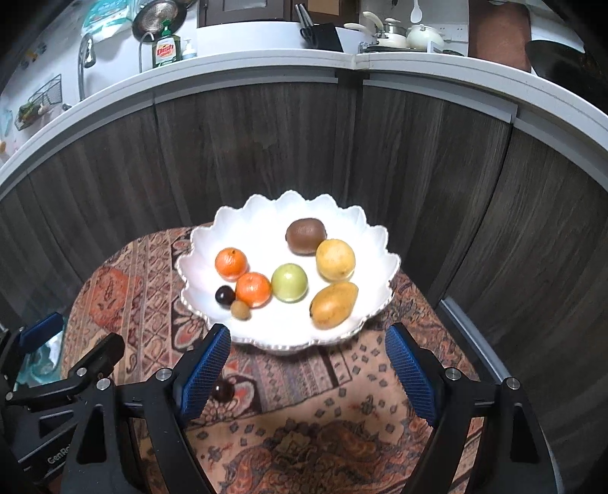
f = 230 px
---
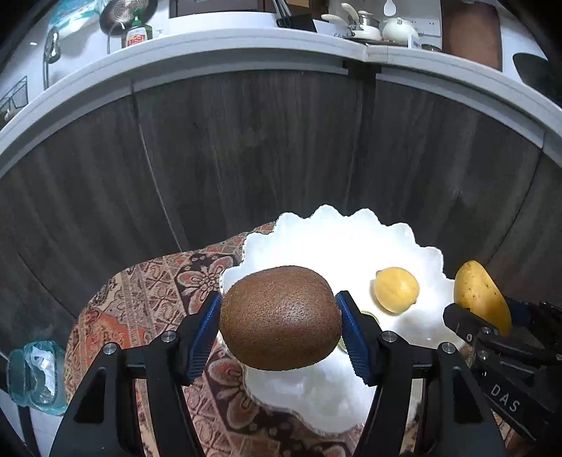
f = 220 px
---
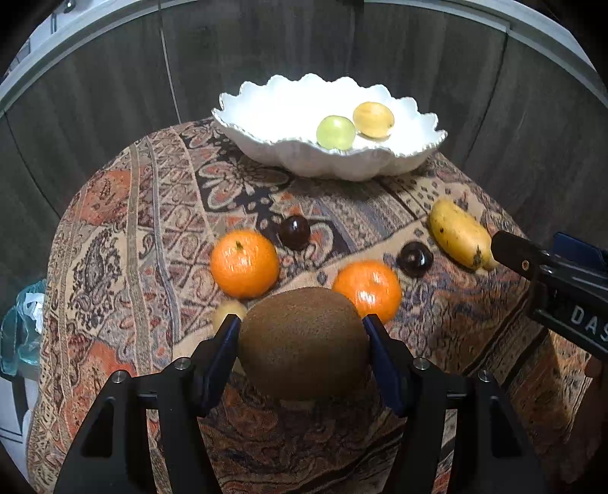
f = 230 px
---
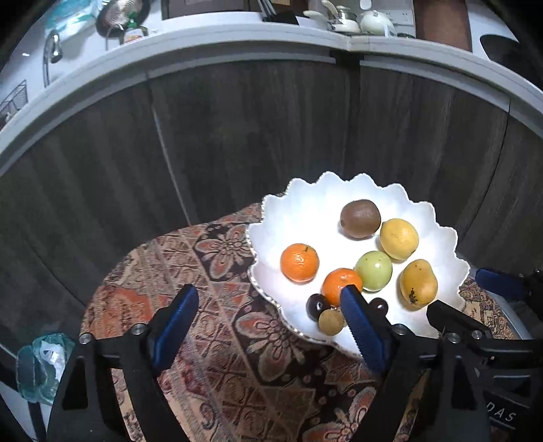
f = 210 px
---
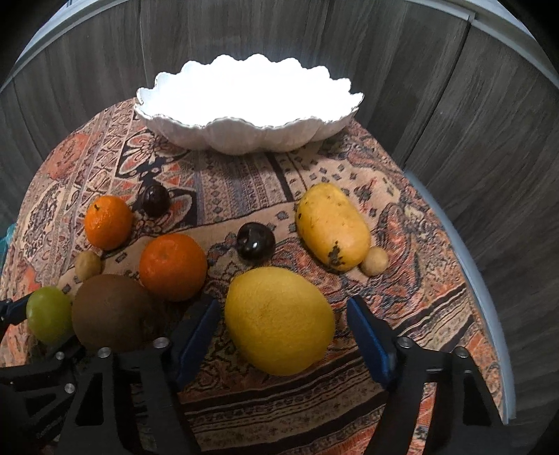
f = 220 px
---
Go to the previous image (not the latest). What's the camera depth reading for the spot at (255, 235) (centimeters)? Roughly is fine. 24 centimetres
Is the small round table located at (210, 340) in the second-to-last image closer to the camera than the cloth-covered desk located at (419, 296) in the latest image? no
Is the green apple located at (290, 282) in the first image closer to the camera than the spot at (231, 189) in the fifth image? no
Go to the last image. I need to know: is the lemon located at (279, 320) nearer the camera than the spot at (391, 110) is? yes
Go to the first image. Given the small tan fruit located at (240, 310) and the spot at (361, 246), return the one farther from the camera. the spot at (361, 246)
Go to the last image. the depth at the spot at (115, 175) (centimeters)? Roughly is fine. 19 centimetres
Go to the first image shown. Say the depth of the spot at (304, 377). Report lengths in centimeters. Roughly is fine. 23 centimetres
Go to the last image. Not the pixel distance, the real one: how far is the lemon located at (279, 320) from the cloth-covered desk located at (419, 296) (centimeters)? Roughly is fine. 11 centimetres
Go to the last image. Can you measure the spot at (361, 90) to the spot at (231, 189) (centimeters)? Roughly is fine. 37 centimetres
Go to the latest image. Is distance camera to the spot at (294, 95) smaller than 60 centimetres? yes
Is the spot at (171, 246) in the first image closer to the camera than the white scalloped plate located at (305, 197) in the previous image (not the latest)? no
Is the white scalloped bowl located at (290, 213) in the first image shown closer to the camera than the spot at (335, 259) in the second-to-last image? no
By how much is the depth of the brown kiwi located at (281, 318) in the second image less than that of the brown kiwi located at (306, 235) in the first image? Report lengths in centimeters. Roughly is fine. 26 centimetres
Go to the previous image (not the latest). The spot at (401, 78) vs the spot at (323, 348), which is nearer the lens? the spot at (323, 348)
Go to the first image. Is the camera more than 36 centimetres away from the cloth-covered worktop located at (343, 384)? no
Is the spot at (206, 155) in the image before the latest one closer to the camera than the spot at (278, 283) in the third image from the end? no
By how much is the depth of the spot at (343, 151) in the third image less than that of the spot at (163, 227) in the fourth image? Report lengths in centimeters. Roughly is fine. 23 centimetres
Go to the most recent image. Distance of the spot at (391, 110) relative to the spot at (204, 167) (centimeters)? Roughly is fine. 34 centimetres
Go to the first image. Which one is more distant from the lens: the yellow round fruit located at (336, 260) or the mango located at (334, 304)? the yellow round fruit
